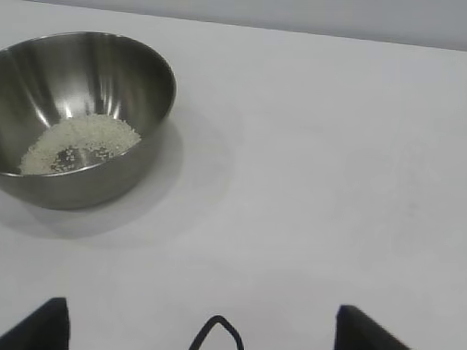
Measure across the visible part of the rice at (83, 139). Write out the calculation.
Actual size ~ 11.9 cm
Endpoints: (22, 159), (130, 125)
Apparent size = sqrt((130 - 22)**2 + (159 - 125)**2) = 113 px
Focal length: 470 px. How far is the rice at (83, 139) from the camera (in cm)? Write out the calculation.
Depth = focal length * actual size / apparent size = 470 * 11.9 / 113 = 49.5 cm
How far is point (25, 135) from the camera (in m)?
0.508
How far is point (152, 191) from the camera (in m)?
0.481
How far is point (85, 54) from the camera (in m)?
0.515
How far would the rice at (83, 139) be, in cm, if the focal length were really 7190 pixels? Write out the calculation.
Depth = focal length * actual size / apparent size = 7190 * 11.9 / 113 = 757.2 cm
